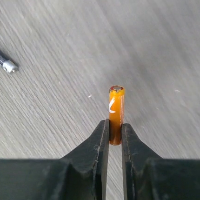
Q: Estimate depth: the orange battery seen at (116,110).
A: Roughly 5.3 in.
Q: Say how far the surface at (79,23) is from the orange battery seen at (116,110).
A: ~4.0 in
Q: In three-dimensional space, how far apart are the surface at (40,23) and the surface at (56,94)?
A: Around 2.7 in, point to point.
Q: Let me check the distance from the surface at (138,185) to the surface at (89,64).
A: I'd say 6.2 in.
